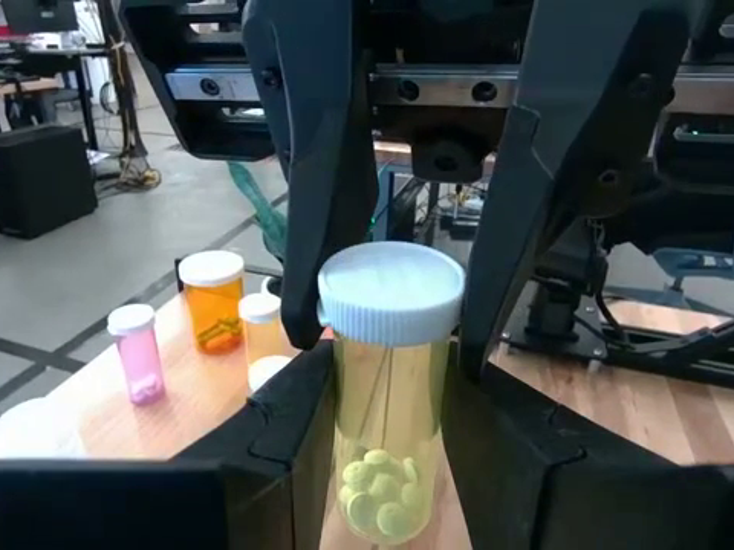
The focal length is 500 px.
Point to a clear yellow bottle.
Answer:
(389, 413)

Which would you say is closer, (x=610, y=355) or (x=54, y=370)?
(x=610, y=355)

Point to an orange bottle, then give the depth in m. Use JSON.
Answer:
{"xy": [213, 298], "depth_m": 0.352}

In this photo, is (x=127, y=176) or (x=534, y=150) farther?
(x=127, y=176)

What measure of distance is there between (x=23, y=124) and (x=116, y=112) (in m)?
0.90

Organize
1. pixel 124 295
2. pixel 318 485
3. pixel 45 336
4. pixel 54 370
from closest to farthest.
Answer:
pixel 318 485
pixel 54 370
pixel 45 336
pixel 124 295

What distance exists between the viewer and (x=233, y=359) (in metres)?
0.36

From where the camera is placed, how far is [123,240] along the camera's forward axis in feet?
9.74

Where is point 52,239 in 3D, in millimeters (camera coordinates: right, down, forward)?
(-1925, -221, 2943)

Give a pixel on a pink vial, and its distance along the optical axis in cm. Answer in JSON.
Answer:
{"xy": [138, 352], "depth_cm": 30.2}

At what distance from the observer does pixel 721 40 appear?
116 mm

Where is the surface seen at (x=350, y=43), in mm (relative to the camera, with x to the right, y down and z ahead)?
(-4, -49, 105)

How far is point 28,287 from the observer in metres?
2.42

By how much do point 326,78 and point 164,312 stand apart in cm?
36.2

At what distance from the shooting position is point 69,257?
274.7cm

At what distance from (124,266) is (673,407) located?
271.5 cm

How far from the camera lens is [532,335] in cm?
64.1

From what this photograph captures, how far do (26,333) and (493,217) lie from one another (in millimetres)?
2495

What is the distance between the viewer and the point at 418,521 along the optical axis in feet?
0.36

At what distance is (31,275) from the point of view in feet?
8.30
